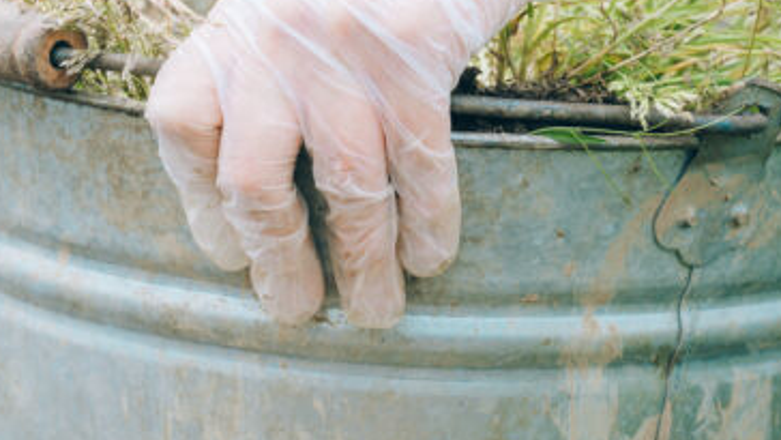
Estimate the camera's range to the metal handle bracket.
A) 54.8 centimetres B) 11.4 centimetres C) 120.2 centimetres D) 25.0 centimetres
A)

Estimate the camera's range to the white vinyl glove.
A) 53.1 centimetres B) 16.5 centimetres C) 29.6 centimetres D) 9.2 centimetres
A)

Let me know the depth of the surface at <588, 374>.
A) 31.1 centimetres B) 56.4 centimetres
B)

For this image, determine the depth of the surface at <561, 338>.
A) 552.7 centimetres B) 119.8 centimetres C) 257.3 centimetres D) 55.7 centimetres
D)

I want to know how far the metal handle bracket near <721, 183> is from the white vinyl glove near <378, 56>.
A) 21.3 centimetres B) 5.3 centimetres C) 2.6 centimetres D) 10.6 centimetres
D)

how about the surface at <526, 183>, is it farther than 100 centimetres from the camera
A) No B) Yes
A)

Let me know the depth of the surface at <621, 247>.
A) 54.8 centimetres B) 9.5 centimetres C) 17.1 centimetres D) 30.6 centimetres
A)

